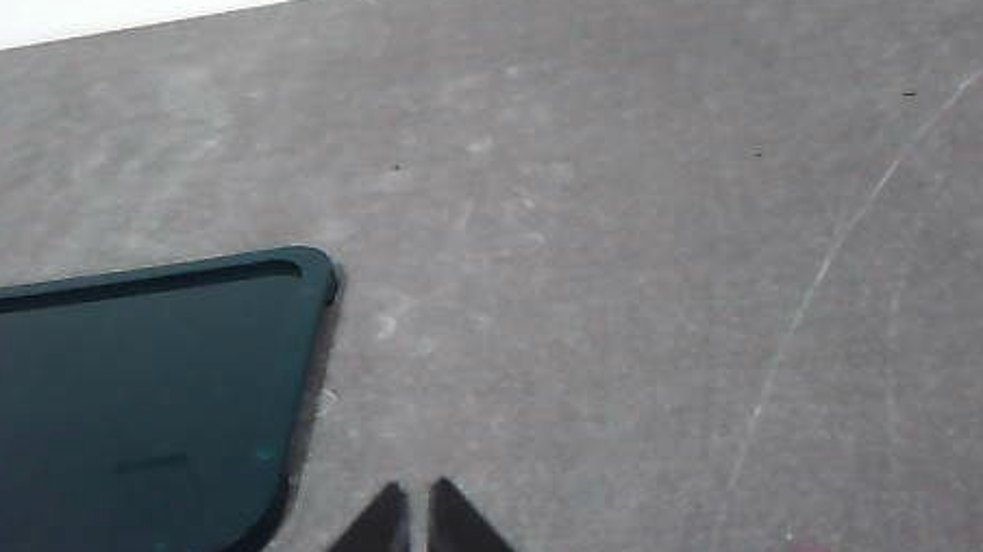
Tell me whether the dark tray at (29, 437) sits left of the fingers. yes
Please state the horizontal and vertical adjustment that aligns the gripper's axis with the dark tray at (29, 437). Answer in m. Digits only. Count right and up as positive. (-0.133, -0.102)
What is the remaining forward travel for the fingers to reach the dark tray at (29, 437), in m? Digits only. 0.193
